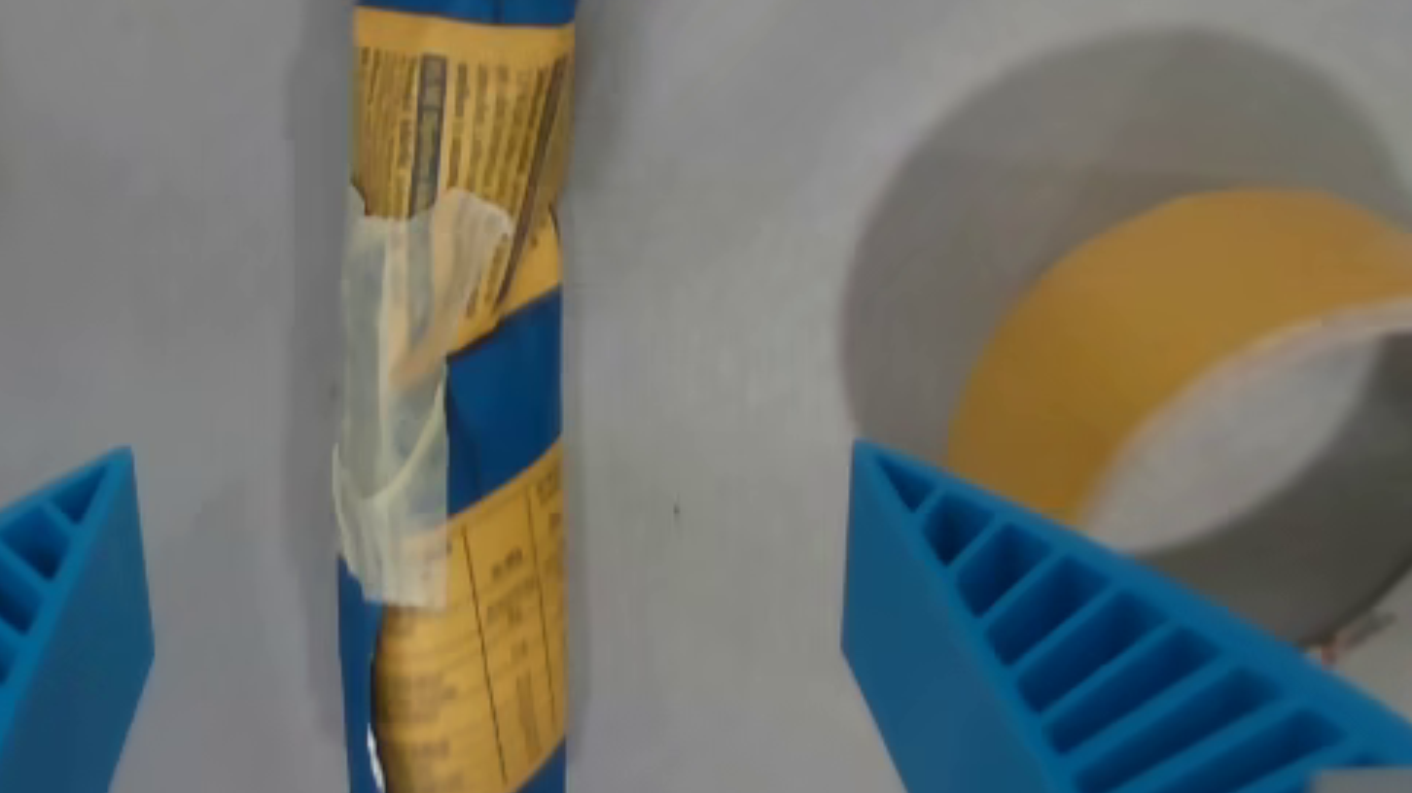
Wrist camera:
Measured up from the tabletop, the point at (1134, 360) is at 0.036 m.
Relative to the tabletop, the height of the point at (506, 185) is 0.033 m.
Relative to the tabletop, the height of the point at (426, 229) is 0.035 m.
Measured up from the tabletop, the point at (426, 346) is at 0.034 m.
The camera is 0.256 m above the tabletop.
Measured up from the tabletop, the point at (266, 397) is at 0.000 m.
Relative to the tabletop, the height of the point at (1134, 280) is 0.018 m.
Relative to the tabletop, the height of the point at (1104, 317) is 0.022 m.
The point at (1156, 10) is 0.000 m above the tabletop.
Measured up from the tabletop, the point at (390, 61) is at 0.029 m.
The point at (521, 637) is 0.025 m above the tabletop.
